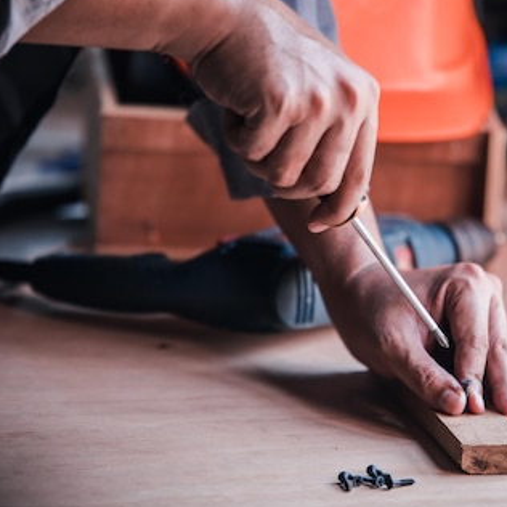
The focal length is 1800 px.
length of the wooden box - 0.36 meters
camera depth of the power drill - 1.29 meters
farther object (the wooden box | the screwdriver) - the wooden box
